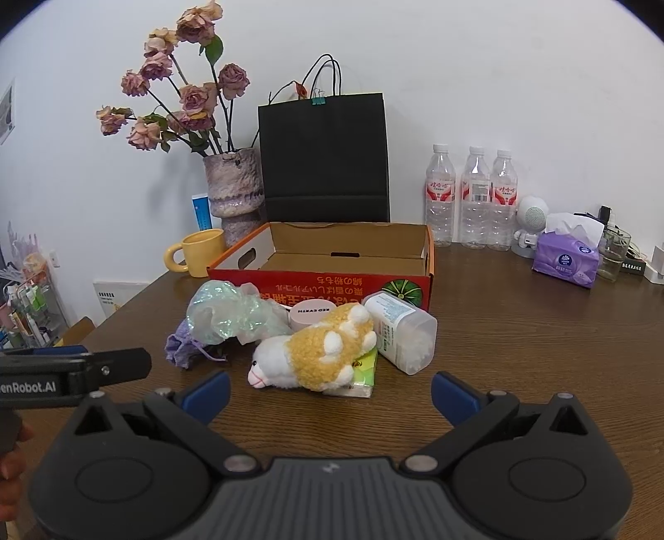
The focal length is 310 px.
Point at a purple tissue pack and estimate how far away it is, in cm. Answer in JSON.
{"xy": [561, 256], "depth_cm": 46.6}
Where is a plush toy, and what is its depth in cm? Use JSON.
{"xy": [314, 359], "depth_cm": 26.2}
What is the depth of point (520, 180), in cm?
57.9
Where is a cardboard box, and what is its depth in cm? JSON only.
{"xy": [340, 263], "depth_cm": 60.3}
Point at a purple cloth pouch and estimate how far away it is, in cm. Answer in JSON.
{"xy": [181, 347], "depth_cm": 31.4}
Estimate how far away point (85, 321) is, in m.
1.162
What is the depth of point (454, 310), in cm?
43.2
